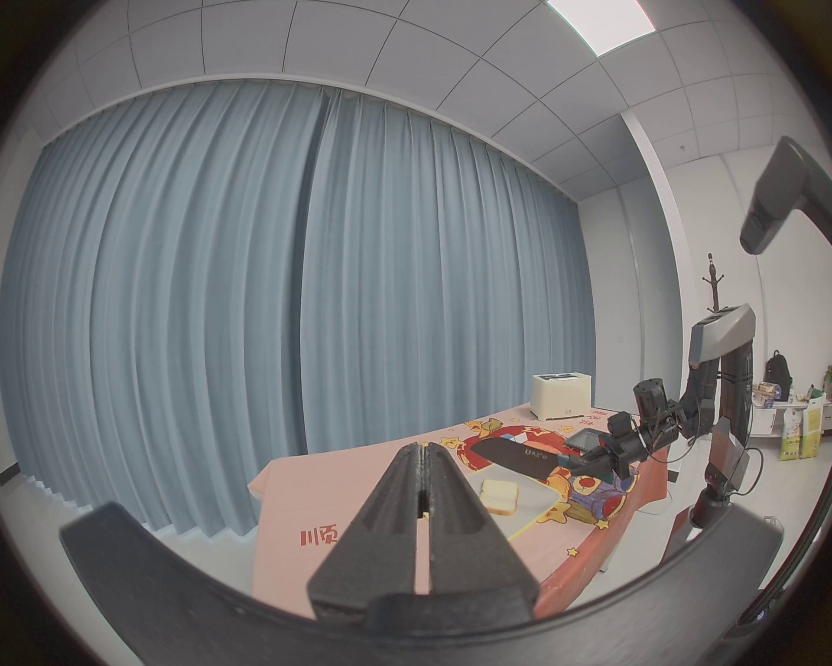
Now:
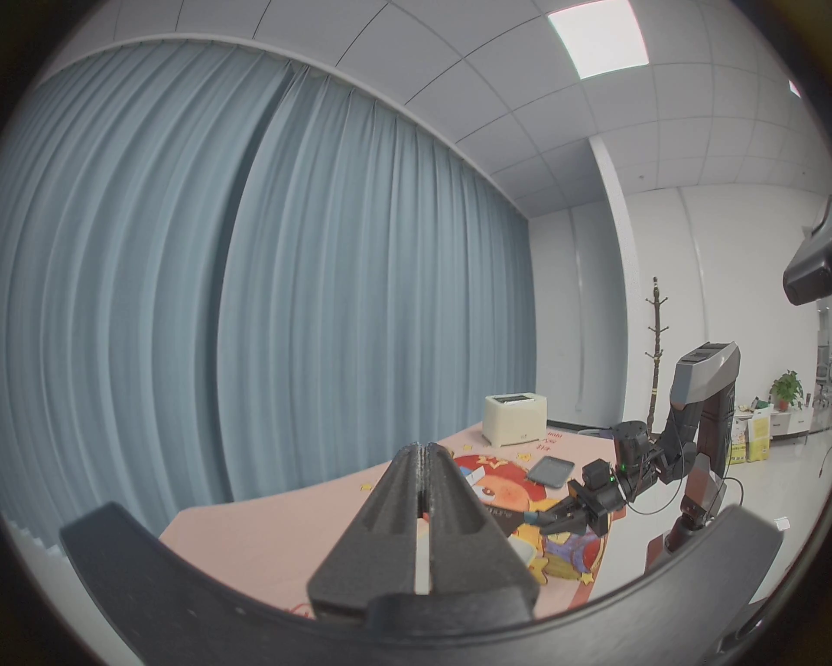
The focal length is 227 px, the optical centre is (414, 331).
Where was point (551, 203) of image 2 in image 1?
[597, 183]
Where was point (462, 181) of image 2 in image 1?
[503, 173]
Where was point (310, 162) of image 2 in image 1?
[361, 177]
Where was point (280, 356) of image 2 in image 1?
[351, 345]
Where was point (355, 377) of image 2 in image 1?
[417, 362]
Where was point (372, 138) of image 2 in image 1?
[412, 146]
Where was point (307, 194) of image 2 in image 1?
[363, 206]
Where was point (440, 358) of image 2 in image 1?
[494, 345]
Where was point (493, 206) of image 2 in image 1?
[538, 193]
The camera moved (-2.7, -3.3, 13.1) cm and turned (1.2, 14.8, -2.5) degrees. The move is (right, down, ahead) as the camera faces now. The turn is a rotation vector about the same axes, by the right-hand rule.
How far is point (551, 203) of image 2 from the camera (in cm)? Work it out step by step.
Same point in image 1: (597, 183)
Lens distortion: too large to triangulate
Estimated depth ≈ 242.3 cm
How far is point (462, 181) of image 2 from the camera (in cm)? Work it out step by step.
Same point in image 1: (503, 173)
Lens distortion: too large to triangulate
Estimated depth ≈ 178.9 cm
